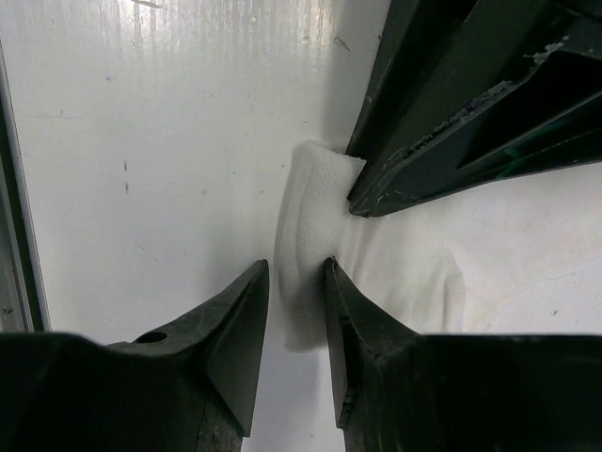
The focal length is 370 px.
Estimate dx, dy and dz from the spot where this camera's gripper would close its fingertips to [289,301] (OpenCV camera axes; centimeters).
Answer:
(-0.3, 1.5, 1.0)

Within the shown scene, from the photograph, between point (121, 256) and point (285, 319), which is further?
point (285, 319)

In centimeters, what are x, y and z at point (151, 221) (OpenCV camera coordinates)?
(-5.9, -0.1, 13.9)

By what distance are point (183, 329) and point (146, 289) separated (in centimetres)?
7.5

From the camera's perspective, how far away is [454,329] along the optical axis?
0.589 ft

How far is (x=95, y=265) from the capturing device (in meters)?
0.14

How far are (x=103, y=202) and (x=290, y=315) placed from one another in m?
0.09

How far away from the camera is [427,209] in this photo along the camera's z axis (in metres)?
0.16

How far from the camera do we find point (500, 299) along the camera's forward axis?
18.0cm

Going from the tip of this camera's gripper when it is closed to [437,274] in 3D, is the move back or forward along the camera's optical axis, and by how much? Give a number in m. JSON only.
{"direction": "forward", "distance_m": 0.019}

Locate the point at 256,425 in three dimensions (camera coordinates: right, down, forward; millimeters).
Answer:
(-25, 98, 179)

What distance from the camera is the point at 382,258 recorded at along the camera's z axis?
0.16 metres

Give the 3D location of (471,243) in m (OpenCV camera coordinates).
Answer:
(0.074, 0.009, 0.167)

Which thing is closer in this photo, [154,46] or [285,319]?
[154,46]

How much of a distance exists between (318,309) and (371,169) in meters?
0.07

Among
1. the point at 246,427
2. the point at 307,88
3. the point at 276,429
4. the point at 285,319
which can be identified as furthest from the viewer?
the point at 276,429

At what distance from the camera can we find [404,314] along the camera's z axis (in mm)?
172

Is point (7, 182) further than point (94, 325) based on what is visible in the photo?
No

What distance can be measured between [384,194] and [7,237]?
13.5 centimetres

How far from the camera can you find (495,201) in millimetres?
162

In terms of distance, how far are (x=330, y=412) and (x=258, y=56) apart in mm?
165

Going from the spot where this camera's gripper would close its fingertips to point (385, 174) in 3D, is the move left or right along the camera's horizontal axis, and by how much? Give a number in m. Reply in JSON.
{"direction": "right", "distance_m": 0.028}

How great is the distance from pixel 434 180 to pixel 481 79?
0.05 m

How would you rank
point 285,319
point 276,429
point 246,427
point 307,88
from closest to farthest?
point 246,427 → point 307,88 → point 285,319 → point 276,429

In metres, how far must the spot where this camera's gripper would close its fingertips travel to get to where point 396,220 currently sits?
0.05

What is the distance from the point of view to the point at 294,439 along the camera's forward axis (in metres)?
0.19

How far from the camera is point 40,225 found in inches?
5.24
